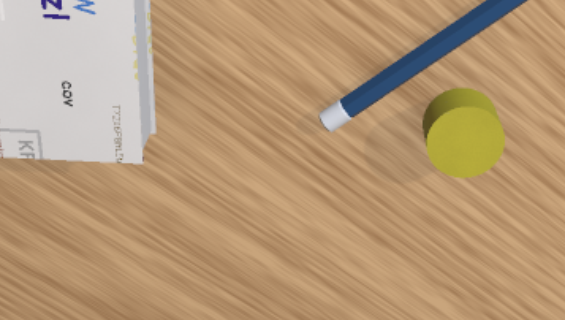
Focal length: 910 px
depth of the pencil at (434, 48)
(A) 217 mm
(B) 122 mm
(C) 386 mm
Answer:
(C) 386 mm
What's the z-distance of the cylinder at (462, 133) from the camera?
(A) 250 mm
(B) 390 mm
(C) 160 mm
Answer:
(B) 390 mm
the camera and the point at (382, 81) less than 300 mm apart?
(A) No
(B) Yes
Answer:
(A) No
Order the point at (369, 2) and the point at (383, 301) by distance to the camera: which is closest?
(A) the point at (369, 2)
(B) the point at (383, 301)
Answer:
(A) the point at (369, 2)
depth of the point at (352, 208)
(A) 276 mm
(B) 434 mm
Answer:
(B) 434 mm
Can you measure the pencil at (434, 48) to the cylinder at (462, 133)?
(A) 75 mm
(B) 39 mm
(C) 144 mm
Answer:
(B) 39 mm
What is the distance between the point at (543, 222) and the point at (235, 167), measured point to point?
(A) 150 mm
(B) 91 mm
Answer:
(A) 150 mm
